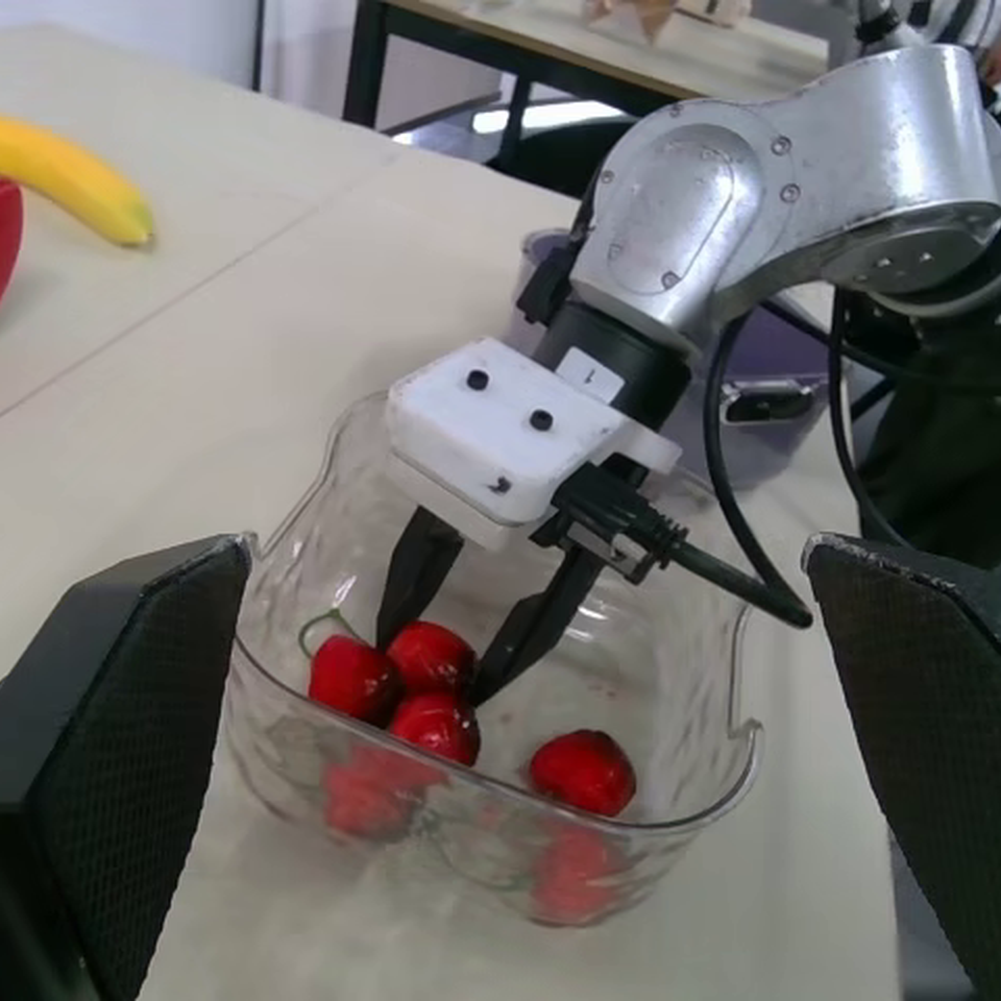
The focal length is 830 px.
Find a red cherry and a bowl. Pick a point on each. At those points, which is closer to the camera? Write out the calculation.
Red cherry: at (580, 770), depth ≈ 25.9 cm
Bowl: at (645, 666), depth ≈ 32.0 cm
Depths: 25.9 < 32.0
Closer to the camera: red cherry
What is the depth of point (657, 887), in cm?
25.6
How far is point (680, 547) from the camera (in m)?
0.196
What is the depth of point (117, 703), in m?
0.065
